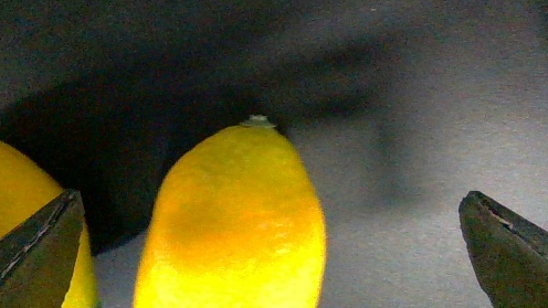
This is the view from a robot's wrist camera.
Q1. Left/right offset of the lemon located at 230,275 with respect to the end effector? I need it in centimeters.
A1. left by 0.8

Q2. camera to the lemon located at 230,275 distance pls
I need it in centimeters. Leave out the unit.
A2. 10.4

Q3. How big a vertical shift, in the gripper's own frame, aims the gripper at the lemon located at 230,275? I need it in centimeters.
A3. down by 1.7

